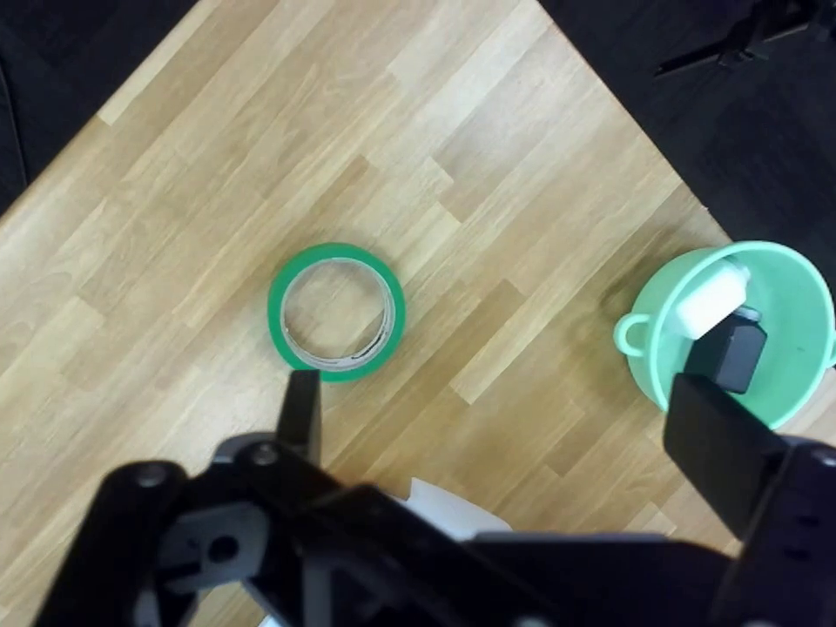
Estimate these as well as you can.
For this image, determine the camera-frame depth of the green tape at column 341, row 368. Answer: I'd estimate 18.4 inches.
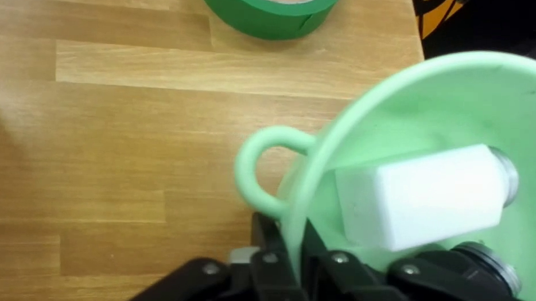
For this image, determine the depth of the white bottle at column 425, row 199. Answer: I'd estimate 6.7 inches.
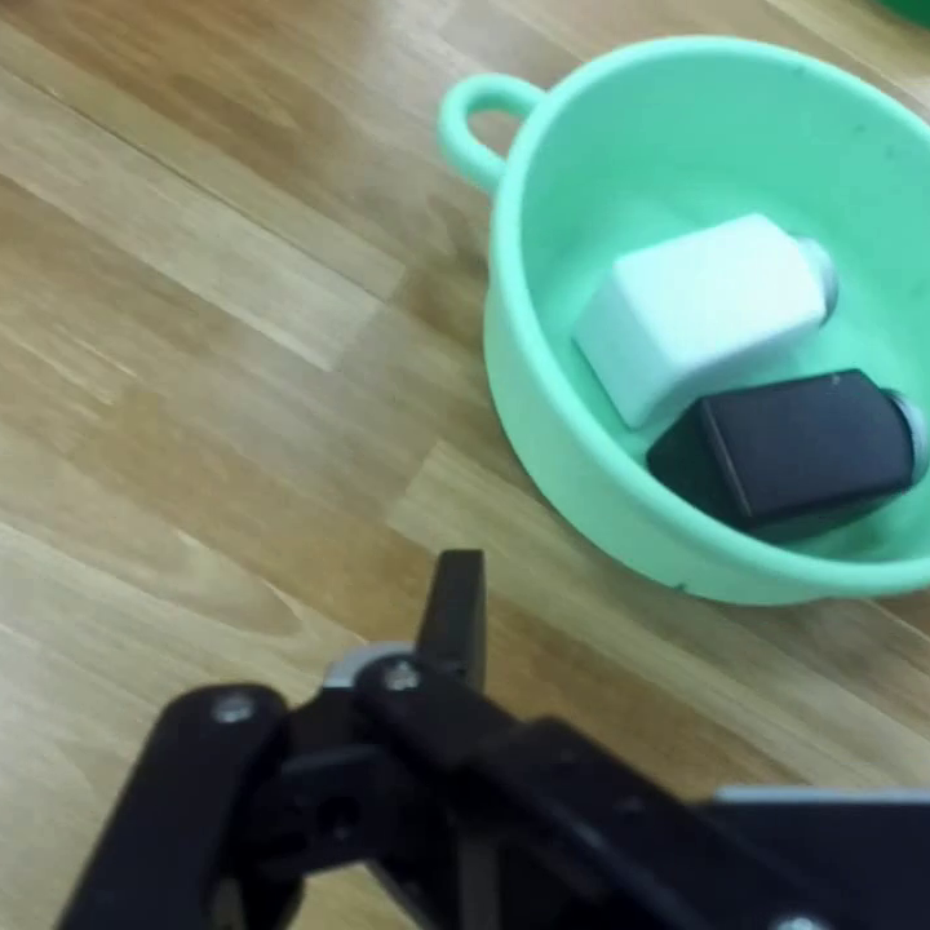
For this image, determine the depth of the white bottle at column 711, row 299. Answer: I'd estimate 9.5 inches.
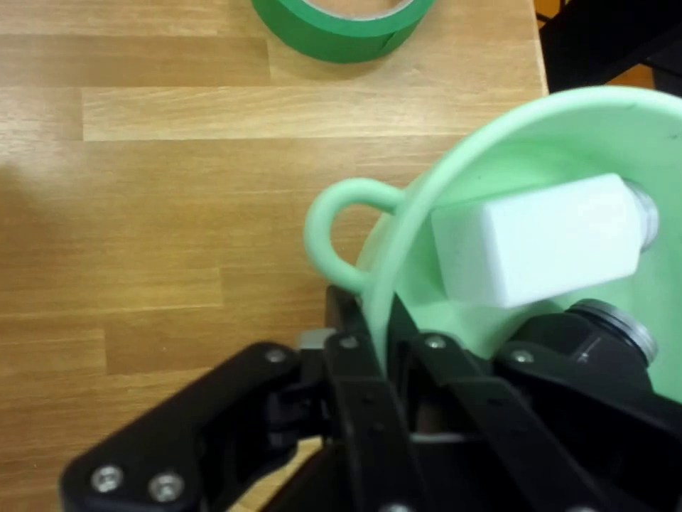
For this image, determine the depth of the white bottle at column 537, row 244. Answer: I'd estimate 6.4 inches.
